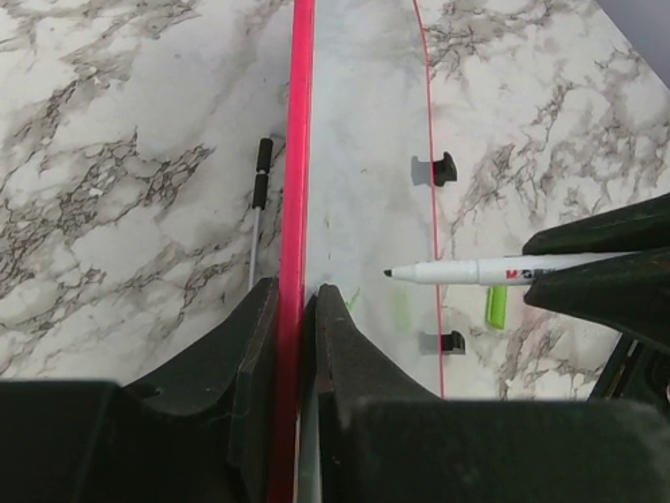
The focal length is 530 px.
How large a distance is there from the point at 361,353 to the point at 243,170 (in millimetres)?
325

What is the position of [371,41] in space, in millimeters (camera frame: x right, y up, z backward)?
(17, 98, -244)

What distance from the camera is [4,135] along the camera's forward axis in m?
0.34

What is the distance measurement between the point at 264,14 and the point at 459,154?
0.22 m

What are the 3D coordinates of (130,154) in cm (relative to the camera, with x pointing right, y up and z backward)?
(-14.6, 6.9, -36.7)

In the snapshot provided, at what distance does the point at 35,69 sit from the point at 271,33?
190 mm

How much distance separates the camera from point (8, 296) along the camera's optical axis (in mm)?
313

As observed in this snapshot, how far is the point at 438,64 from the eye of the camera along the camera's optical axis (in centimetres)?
52.3

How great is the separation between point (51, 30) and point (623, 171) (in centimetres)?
58.4

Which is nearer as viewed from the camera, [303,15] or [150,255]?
[303,15]

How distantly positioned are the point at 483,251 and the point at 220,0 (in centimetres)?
31.6

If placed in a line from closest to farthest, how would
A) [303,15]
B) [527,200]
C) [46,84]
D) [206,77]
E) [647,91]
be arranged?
[303,15]
[46,84]
[206,77]
[527,200]
[647,91]

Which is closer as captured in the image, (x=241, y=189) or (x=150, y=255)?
(x=150, y=255)

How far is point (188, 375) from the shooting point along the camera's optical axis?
82 mm

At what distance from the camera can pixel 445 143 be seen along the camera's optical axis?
0.50 metres

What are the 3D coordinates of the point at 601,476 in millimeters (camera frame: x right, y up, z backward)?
(16, -13, -32)

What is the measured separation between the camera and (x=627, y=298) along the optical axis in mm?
162

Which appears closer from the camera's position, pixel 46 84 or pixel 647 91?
pixel 46 84

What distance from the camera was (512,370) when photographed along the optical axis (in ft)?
1.50

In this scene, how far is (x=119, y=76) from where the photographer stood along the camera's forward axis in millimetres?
379

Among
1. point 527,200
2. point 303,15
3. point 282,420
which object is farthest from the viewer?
point 527,200

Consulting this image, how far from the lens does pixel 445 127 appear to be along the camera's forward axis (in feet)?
1.65

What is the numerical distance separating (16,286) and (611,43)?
27.71 inches
